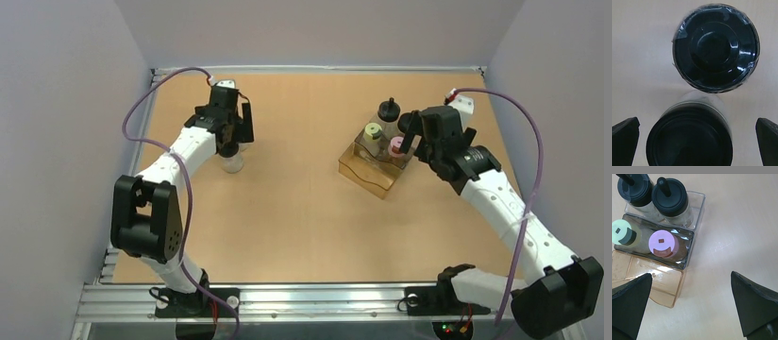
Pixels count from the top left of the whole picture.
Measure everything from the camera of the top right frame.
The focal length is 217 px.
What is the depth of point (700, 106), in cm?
15.2
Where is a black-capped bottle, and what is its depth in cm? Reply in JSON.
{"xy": [690, 150], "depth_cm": 13.9}
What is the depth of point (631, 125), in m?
0.14
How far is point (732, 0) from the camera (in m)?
0.23
